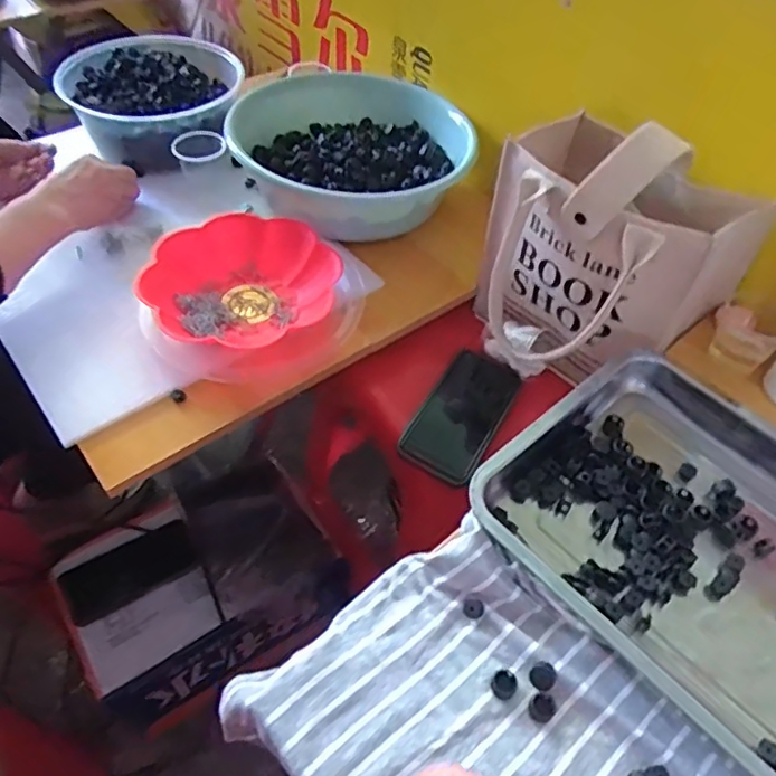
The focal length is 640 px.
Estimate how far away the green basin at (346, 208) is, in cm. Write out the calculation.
Edges: (226, 146), (477, 146)
Real span ≈ 32.0 cm
Apparent span = 477 − 226 = 251 px
Depth = focal length × real span / apparent span = 640 × 32.0 / 251 = 81.6 cm
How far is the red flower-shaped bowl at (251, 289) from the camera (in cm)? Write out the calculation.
Edges: (135, 278), (334, 301)
Real span ≈ 21.7 cm
Apparent span = √((334 − 135)² + (301 − 278)²) = 200 px
Depth = focal length × real span / apparent span = 640 × 21.7 / 200 = 69.4 cm
